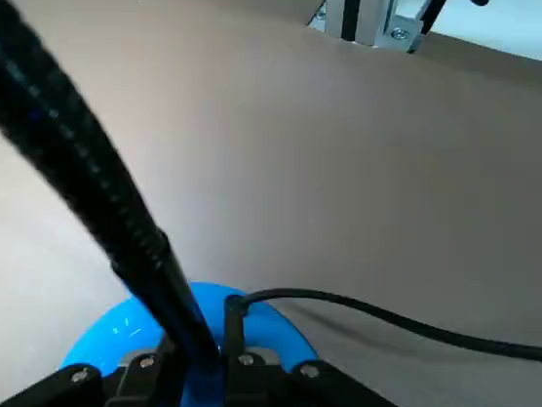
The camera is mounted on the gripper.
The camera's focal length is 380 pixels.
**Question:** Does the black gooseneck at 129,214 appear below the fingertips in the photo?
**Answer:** no

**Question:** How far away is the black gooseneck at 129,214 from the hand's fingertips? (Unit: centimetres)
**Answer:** 11.0 cm

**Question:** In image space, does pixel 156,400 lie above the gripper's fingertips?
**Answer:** no

